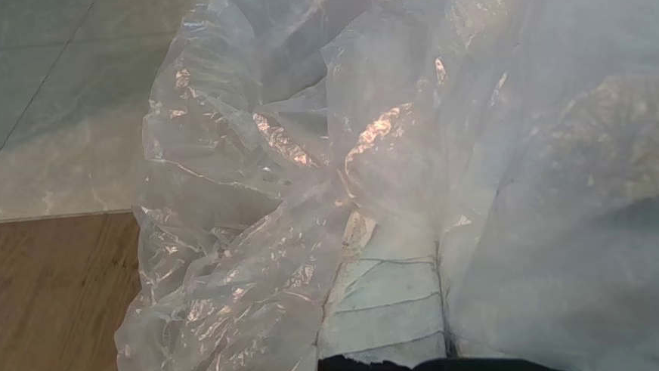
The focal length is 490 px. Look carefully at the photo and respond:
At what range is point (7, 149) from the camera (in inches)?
46.03

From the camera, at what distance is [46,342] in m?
0.855

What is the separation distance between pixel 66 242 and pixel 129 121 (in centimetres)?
32.3

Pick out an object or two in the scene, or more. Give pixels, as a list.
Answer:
- trash bag (468, 131)

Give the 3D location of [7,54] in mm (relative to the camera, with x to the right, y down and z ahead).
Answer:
(-897, -370, 1430)

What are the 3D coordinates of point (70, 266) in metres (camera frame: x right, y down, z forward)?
(-0.466, 0.145, 0.942)

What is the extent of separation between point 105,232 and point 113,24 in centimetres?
76.1

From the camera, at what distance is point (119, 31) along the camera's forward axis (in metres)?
1.435

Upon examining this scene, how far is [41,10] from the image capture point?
1.569m

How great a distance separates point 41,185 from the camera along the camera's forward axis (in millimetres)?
1080

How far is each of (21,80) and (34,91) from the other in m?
0.074

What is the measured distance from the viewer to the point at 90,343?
84.2cm

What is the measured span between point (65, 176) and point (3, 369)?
1.316 ft

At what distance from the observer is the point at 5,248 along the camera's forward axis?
38.93 inches

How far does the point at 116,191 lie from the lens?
40.98 inches
